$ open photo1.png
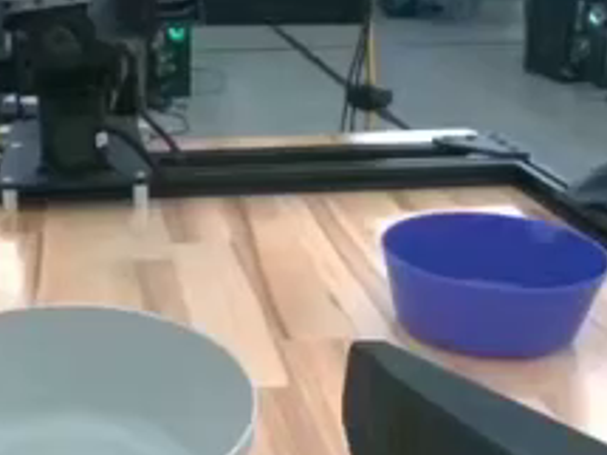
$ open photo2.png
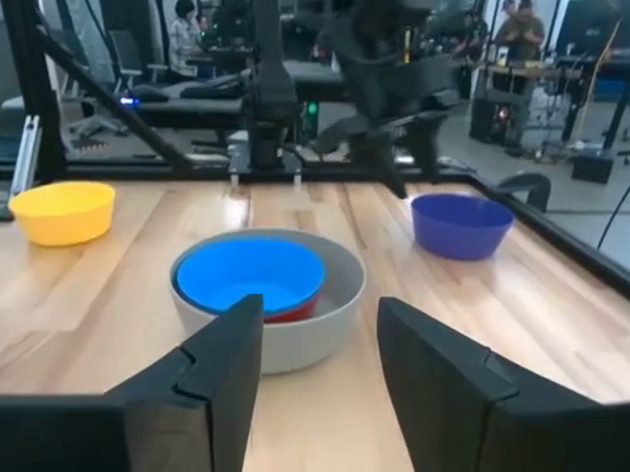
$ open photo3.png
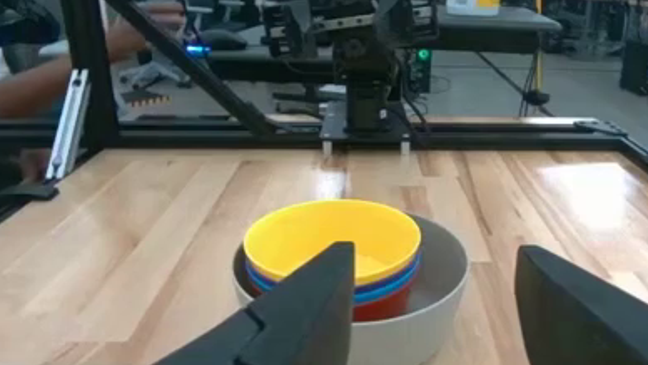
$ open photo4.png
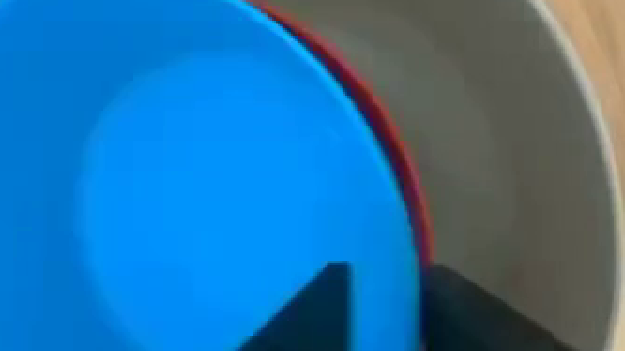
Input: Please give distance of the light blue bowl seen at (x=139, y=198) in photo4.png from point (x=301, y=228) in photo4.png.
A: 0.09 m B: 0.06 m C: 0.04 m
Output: C
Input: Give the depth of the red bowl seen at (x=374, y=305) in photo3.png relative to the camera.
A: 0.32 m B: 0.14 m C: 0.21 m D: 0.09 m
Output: A
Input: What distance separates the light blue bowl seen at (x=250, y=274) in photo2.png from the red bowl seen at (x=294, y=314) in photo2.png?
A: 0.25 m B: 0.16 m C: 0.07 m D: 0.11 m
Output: D
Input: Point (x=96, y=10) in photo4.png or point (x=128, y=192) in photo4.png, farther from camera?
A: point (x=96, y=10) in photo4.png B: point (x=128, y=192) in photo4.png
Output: B
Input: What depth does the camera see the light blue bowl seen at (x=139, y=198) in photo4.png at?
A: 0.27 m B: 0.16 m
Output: B
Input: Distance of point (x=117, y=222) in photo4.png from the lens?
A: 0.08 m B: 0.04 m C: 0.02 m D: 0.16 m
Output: D
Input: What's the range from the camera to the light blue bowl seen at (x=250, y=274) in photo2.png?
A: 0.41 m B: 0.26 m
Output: A
